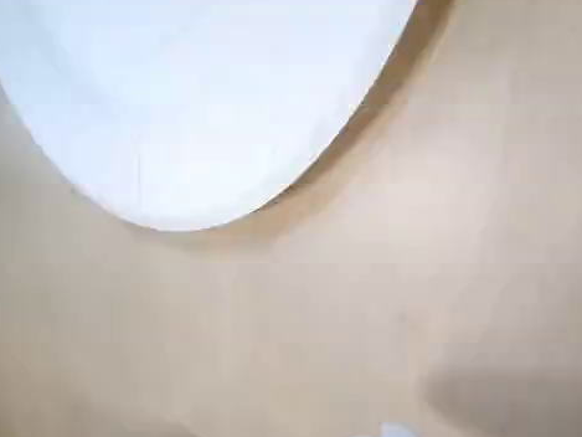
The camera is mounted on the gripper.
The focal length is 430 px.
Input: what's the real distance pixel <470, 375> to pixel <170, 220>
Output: Approximately 0.082 m.
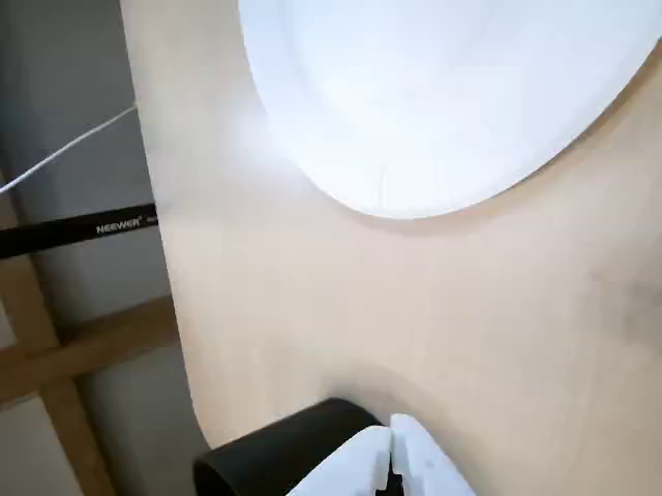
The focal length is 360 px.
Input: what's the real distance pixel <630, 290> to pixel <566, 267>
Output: Approximately 0.017 m.
